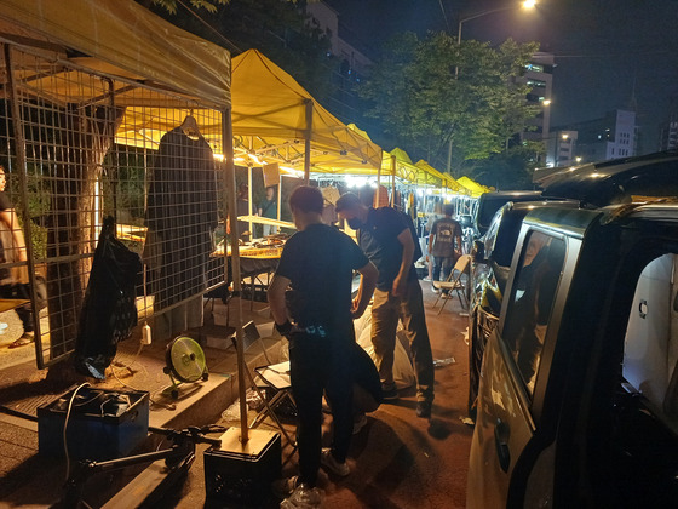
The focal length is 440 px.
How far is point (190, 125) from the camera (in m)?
2.98
